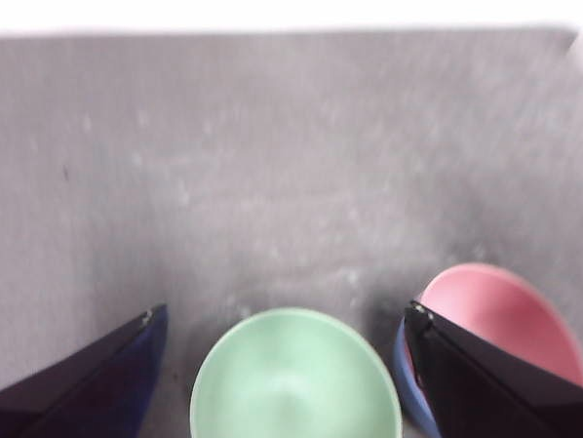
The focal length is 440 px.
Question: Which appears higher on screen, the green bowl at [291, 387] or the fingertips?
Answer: the fingertips

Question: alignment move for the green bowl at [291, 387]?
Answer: 0.2 inches to the right, then 7.5 inches down

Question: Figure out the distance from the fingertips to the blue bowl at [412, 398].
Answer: 10.4 inches

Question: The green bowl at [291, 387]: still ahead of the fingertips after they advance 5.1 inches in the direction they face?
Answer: yes

